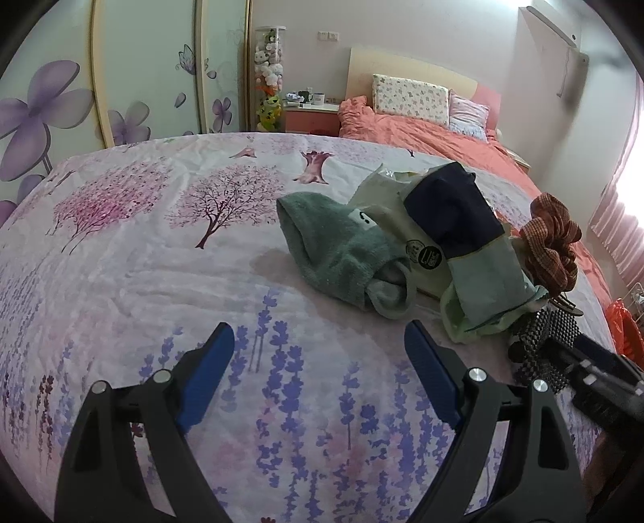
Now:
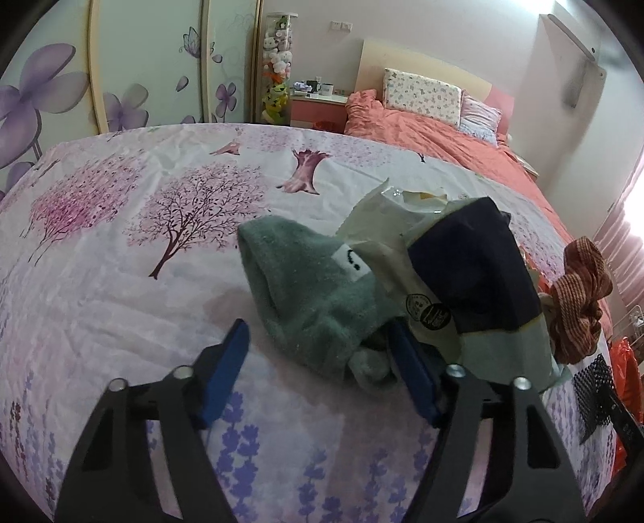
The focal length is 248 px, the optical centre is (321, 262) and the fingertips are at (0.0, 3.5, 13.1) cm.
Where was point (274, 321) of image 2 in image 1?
[308, 266]
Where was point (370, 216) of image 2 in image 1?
[371, 189]
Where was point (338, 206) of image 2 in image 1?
[345, 192]
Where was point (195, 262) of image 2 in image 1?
[235, 234]
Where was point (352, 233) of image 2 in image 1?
[359, 202]
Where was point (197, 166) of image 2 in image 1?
[222, 167]
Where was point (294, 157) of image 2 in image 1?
[303, 158]
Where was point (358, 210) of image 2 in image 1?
[361, 187]
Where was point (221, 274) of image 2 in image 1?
[260, 241]
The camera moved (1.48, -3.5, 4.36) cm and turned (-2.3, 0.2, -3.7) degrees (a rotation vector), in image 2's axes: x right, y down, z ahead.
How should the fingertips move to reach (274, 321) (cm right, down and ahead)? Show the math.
Same point in image 1: (308, 266)
Lens distortion: small
With the camera's turn undone = (308, 266) rotated by (2.3, -0.2, 3.7) degrees = (307, 255)
Disparity in y = 255 - 321 = -66 px
Pixels from centre = 255 - 262 = -7 px
Depth = (focal length * move down - pixels from centre * move ahead) / disparity = (248 * (-3.5) - (-7) * 4.36) / (-66) = (-868 - (-30.52)) / (-66) = -837.48 / (-66) = 12.7 cm
Right of the camera = (x - centre x) * depth / focal length = (274 - 321) * 12.7 / 248 = -2.4 cm
Down from the camera = (y - centre y) * depth / focal length = (321 - 262) * 12.7 / 248 = 3.0 cm
Offset = (right, down, depth) - fingertips = (-2.4, 3.0, 12.7) - (0.0, 3.5, 13.1) = (-2.4, -0.5, -0.4) cm
Would closing now pinch that exact spot? maybe
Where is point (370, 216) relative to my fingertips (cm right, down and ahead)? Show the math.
Same point in image 1: (371, 189)
Lens distortion: too large to triangulate
Depth by eye: about 13.6 cm
Right of the camera = (x - centre x) * depth / focal length = (370 - 321) * 13.6 / 248 = 2.7 cm
Down from the camera = (y - centre y) * depth / focal length = (216 - 262) * 13.6 / 248 = -2.5 cm
Offset = (right, down, depth) - fingertips = (2.7, -2.5, 13.6) - (0.0, 3.5, 13.1) = (2.7, -6.0, 0.5) cm
Would closing now pinch that exact spot? no
